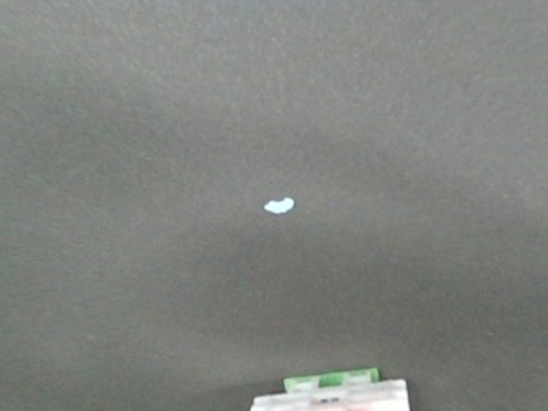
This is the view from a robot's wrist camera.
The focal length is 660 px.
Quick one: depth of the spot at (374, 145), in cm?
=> The camera is 15.7 centimeters from the spot at (374, 145).
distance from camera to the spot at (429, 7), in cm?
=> I'd estimate 15.0 centimeters.
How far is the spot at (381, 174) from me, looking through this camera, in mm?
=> Roughly 157 millimeters.
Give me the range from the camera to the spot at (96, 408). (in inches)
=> It's roughly 7.0 inches from the lens.
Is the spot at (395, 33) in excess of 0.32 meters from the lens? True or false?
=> false
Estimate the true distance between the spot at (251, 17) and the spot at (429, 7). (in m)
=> That's roughly 0.040 meters.
